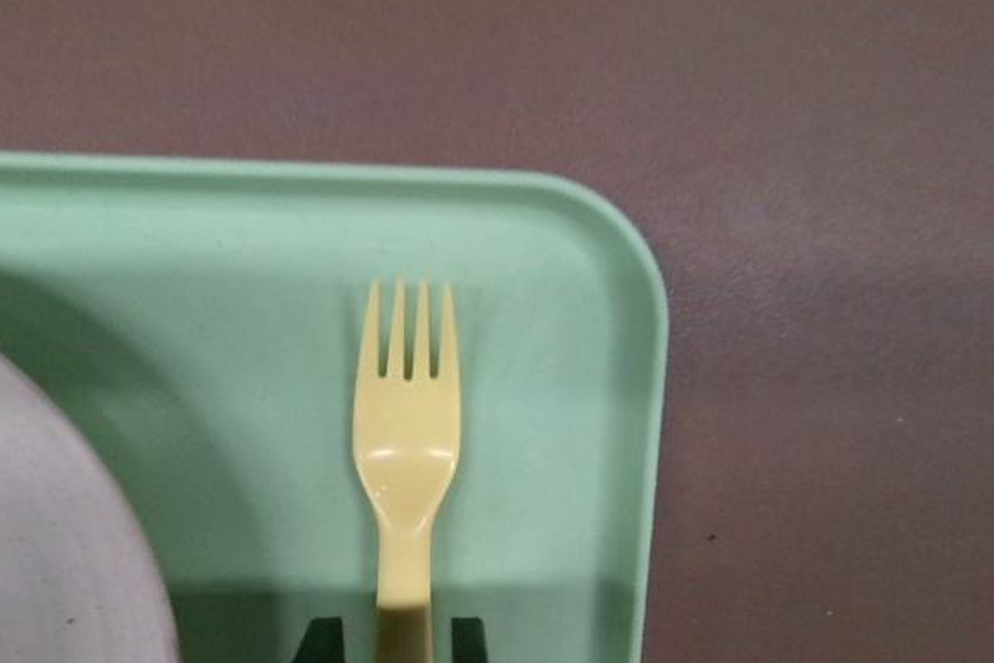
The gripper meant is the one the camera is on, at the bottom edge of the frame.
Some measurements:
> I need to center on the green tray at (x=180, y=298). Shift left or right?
left
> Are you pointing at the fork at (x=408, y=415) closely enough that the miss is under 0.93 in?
no
